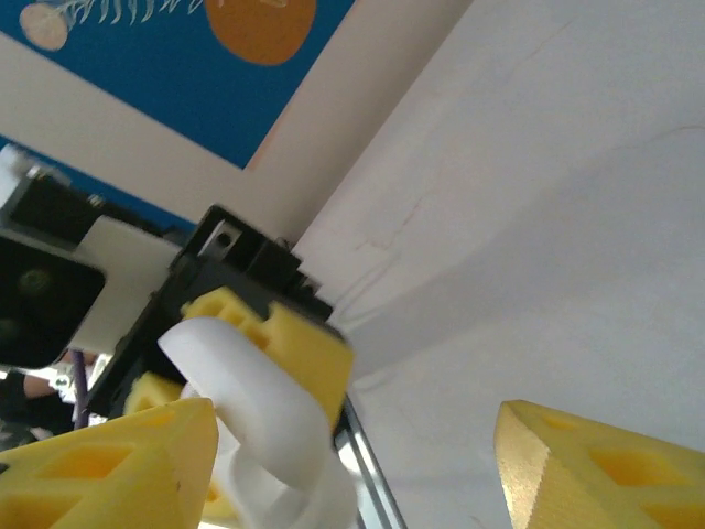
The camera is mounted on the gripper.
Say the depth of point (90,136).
That's 61.5 cm.
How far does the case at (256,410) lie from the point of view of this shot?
Looks like 9.2 cm.
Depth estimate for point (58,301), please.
About 13.6 cm from the camera.
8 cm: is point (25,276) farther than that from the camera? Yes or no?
Yes.
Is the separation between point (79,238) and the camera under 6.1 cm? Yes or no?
No.
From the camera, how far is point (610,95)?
Close to 40.3 cm.
